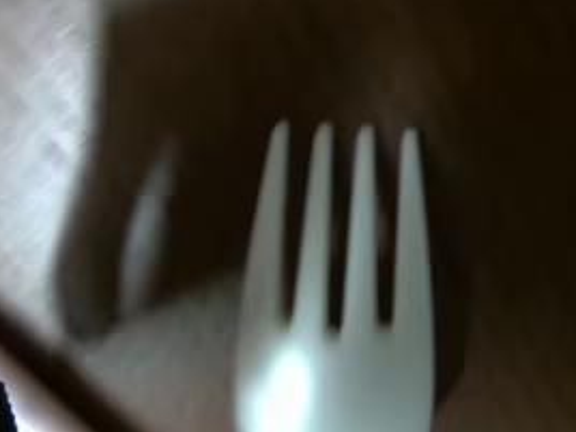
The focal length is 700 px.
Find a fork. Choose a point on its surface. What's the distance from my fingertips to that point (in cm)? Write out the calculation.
Where the fingertips would meet: pixel (324, 418), depth ~ 9.5 cm
Fork: pixel (334, 383), depth ~ 9.2 cm
Forward = object depth - fingertip depth = 9.2 - 9.5 = -0.3 cm
Right of the fingertips ~ 0.1 cm
Down from the fingertips ~ -0.6 cm
Total distance = sqrt(forward**2 + right**2 + down**2) = sqrt((-0.3)**2 + 0.1**2 + (-0.6)**2) = 0.7 cm
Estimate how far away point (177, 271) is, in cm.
9.7
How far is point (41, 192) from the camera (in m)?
0.09
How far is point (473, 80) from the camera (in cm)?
8.1
